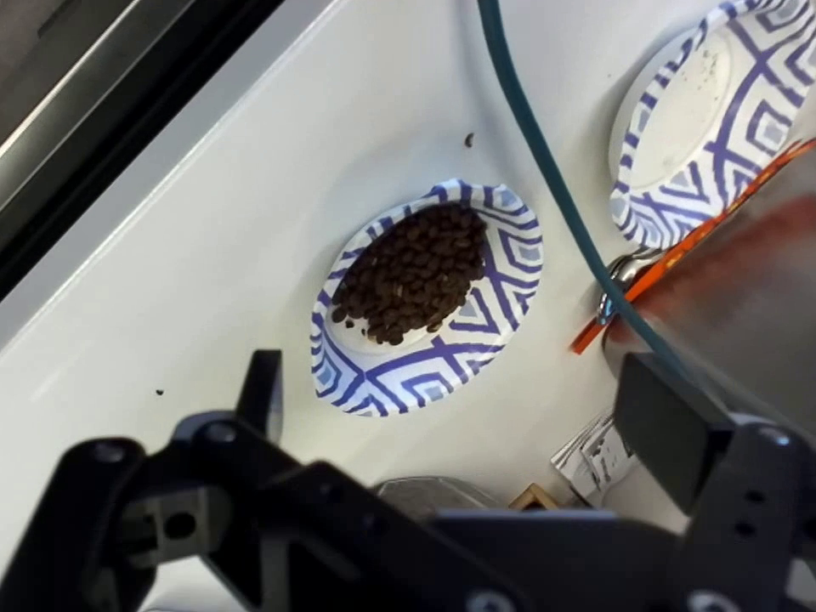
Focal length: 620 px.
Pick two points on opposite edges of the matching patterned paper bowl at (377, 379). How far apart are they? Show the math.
True size ≈ 14.5 cm
Opposite edges: (322, 398), (520, 199)
Size in pixels = √((520 - 322)² + (398 - 199)²) = 281 px
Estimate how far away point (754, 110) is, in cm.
39.1
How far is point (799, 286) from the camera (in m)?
0.432
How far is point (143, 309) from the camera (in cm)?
29.3
